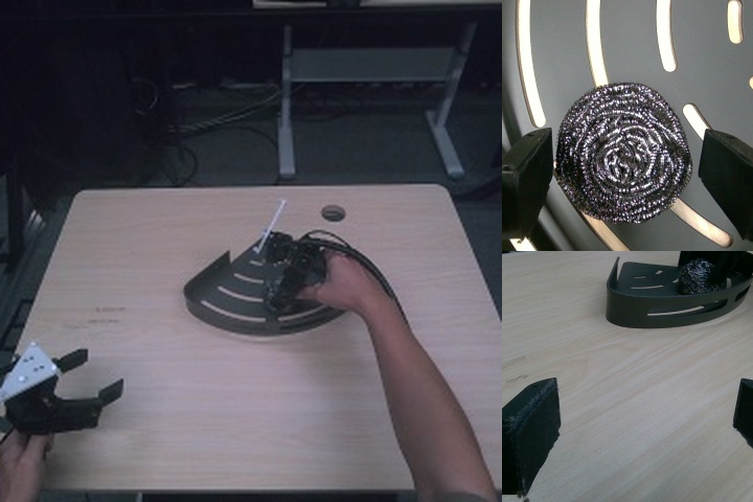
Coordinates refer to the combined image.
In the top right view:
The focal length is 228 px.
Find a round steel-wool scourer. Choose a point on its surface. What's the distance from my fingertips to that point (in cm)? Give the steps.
Where the fingertips would meet: pixel (621, 138), depth ≈ 11.2 cm
Round steel-wool scourer: pixel (623, 159), depth ≈ 9.3 cm
Forward = object depth - fingertip depth = 9.3 - 11.2 = -1.9 cm
Right of the fingertips ≈ -0.1 cm
Down from the fingertips ≈ 0.7 cm
Distance = sqrt(forward^2 + right^2 + down^2) = sqrt((-1.9)^2 + (-0.1)^2 + 0.7^2) = 2.0 cm
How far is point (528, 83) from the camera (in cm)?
13.2
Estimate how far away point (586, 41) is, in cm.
13.2
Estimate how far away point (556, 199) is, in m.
0.13
